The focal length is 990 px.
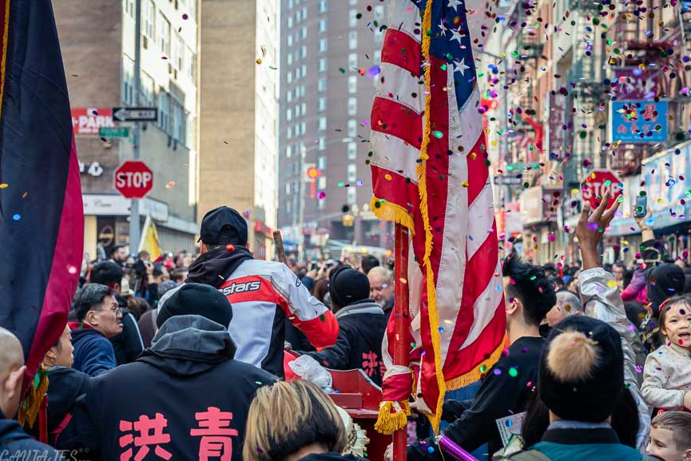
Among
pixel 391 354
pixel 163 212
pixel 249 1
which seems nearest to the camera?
pixel 391 354

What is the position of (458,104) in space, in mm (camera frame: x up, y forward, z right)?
(770, 6016, 692)

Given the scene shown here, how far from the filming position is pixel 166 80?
44379 millimetres

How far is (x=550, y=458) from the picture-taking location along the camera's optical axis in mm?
3038

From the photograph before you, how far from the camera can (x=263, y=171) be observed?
75767mm

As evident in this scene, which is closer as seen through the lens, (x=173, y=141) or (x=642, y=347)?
(x=642, y=347)

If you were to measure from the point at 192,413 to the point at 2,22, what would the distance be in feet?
6.86

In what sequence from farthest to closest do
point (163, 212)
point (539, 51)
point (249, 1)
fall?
point (249, 1)
point (539, 51)
point (163, 212)

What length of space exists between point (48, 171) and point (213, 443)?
1477 mm

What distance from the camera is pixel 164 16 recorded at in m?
43.8

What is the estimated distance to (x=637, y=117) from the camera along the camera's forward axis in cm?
2189

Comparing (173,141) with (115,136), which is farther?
(173,141)

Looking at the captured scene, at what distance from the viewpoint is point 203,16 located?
65052mm

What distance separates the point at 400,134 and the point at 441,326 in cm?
115

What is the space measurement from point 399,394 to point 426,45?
6.74ft

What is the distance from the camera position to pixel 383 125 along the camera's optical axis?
578 cm

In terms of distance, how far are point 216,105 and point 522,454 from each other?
206ft

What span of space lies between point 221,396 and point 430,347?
6.42 feet

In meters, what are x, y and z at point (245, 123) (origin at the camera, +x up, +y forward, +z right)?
(7.04, 65.02, -6.57)

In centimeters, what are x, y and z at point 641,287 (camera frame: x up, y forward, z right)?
(-68, 1180, 355)

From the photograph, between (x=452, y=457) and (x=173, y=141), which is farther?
(x=173, y=141)

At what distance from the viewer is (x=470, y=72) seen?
6062mm

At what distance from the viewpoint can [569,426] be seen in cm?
311
